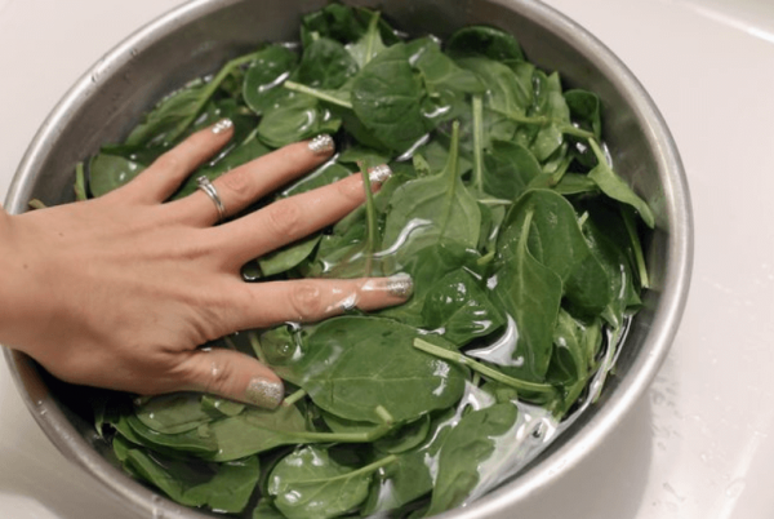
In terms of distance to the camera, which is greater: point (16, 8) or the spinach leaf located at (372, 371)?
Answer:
That would be point (16, 8).
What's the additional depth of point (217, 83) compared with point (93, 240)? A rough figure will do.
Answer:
I'd say 79 millimetres.
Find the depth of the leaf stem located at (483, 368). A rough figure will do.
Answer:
The camera is 470 millimetres from the leaf stem located at (483, 368).
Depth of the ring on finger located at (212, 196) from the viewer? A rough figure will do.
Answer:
Close to 505 millimetres.
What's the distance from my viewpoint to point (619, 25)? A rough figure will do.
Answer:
It's about 578 millimetres away.
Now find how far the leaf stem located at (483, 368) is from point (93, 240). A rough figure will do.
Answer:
156 millimetres
